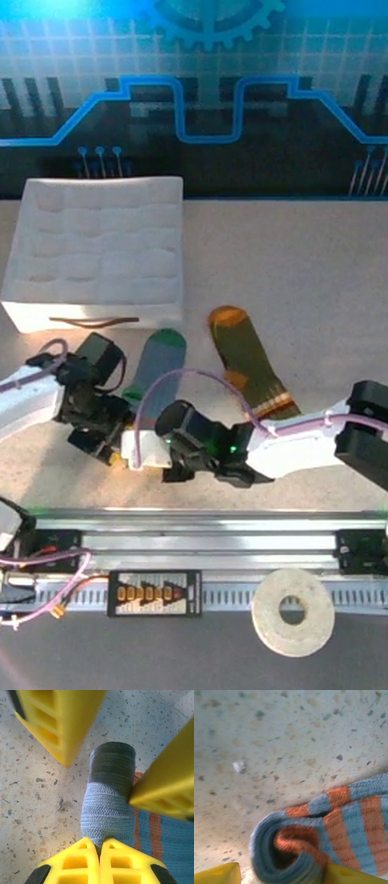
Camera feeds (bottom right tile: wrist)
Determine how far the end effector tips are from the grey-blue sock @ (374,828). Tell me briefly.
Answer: 5.0 cm from the fingertips.
